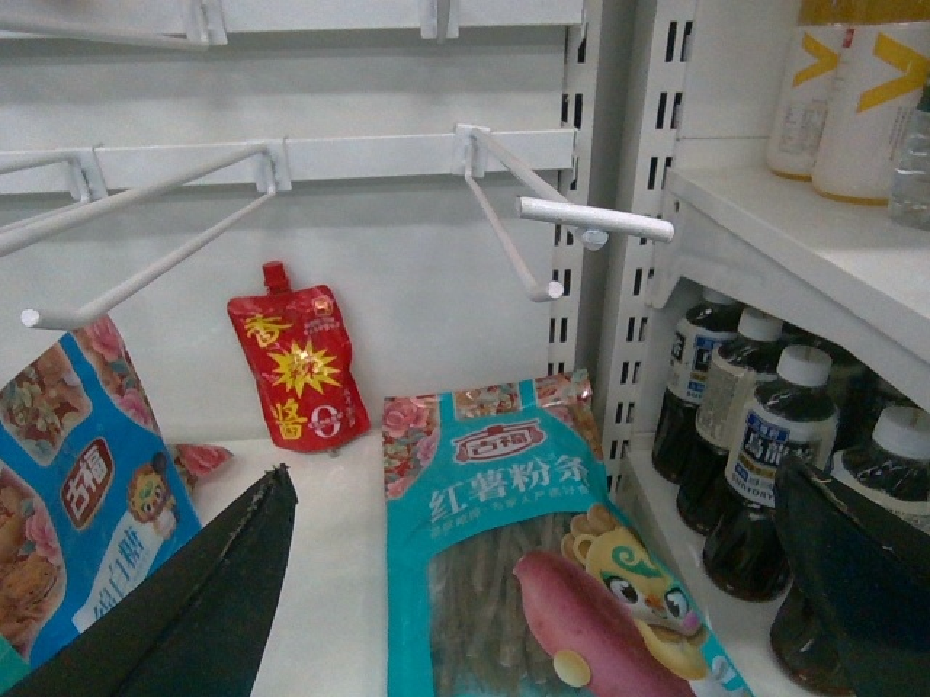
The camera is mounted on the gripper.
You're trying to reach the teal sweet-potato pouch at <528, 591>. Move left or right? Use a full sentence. Relative to the end effector, the teal sweet-potato pouch at <528, 591> falls on the right.
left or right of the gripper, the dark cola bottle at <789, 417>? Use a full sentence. The dark cola bottle at <789, 417> lies to the gripper's right.
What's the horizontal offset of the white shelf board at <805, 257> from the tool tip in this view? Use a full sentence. Compared with the fingertips, the white shelf board at <805, 257> sits off to the side by 16.5cm right.
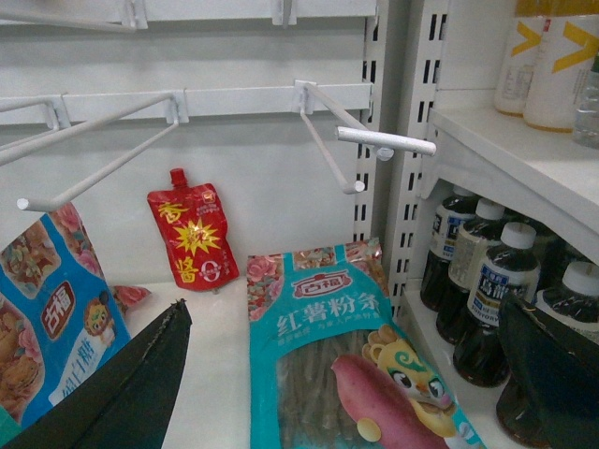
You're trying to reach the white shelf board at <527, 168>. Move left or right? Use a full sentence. Relative to the end effector, the white shelf board at <527, 168> falls on the right.
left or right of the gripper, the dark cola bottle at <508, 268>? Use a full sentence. The dark cola bottle at <508, 268> lies to the gripper's right.
